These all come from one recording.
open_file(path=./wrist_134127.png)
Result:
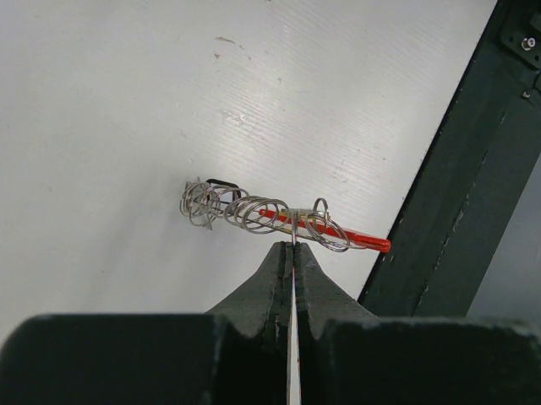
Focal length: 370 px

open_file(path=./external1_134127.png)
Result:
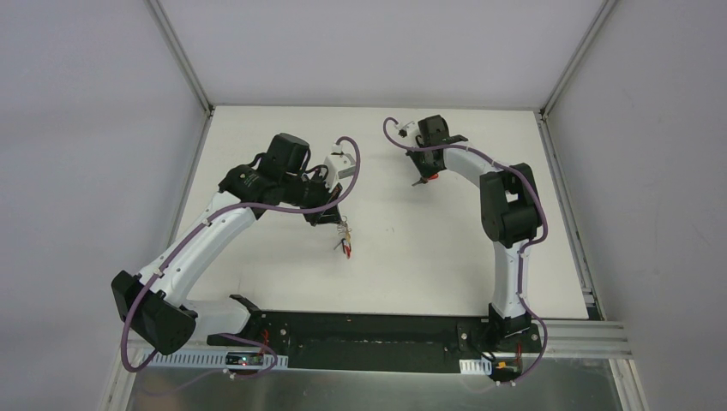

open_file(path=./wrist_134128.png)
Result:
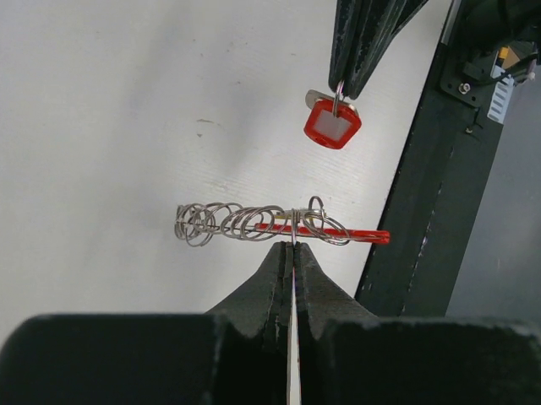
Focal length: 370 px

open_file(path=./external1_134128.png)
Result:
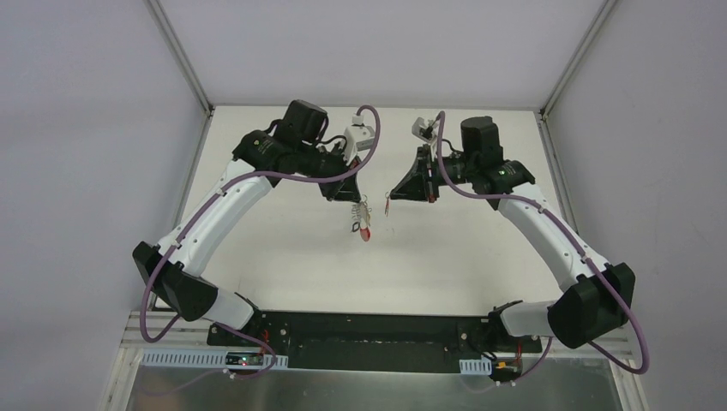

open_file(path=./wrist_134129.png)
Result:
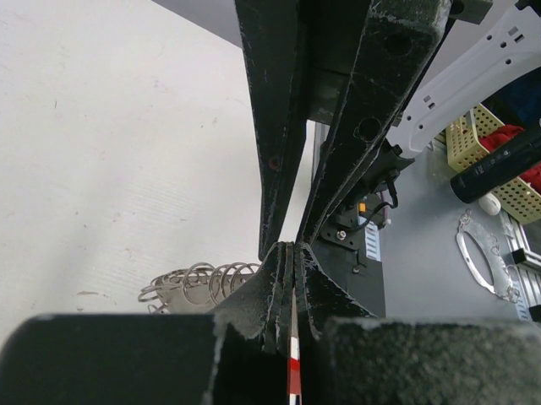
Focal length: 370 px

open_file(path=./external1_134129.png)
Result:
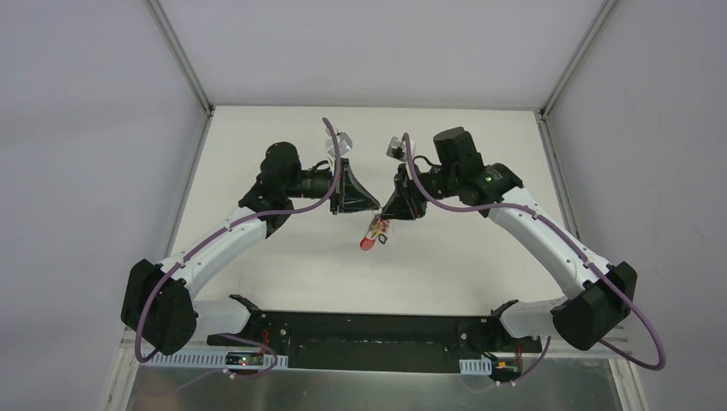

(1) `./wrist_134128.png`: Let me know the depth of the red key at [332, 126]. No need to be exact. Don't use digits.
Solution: fifteen centimetres
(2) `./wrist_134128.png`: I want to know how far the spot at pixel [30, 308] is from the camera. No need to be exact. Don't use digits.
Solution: thirty-seven centimetres
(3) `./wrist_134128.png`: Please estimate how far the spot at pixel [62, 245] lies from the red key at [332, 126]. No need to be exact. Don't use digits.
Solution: thirty-three centimetres
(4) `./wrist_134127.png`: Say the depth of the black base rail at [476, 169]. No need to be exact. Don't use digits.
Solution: forty centimetres
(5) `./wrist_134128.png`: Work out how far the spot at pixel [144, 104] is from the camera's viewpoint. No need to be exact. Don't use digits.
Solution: thirty-nine centimetres
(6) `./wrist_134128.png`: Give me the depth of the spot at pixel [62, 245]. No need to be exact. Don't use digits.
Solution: thirty-seven centimetres
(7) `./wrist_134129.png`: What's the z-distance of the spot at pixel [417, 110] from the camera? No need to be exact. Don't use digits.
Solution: forty-six centimetres
